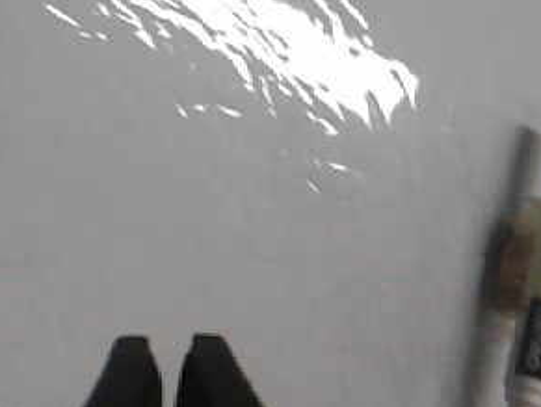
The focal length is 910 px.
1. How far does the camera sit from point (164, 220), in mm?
289 millimeters
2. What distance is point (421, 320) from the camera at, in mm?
339 millimeters
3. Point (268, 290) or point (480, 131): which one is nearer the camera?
point (268, 290)
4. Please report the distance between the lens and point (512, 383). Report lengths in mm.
330 millimeters
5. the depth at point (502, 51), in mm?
370 millimeters
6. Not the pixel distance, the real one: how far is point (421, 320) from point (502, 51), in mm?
113 millimeters
